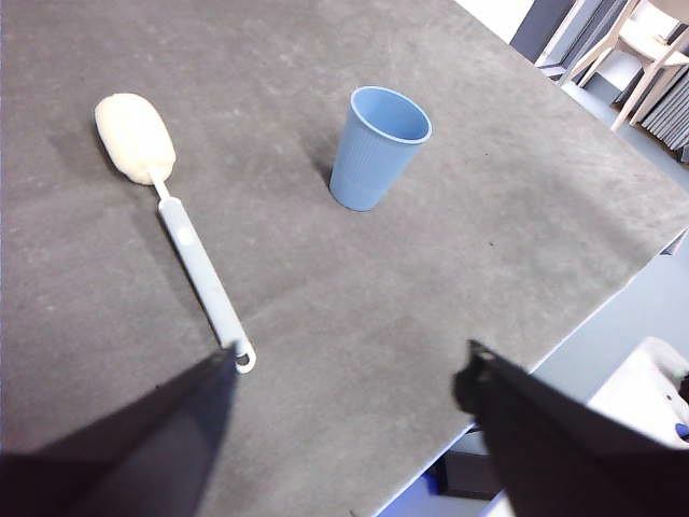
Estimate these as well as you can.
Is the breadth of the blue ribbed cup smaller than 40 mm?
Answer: Nope.
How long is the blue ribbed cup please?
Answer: About 120 mm.
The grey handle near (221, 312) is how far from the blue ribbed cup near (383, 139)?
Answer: About 204 mm.
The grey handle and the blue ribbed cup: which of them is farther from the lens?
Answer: The blue ribbed cup.
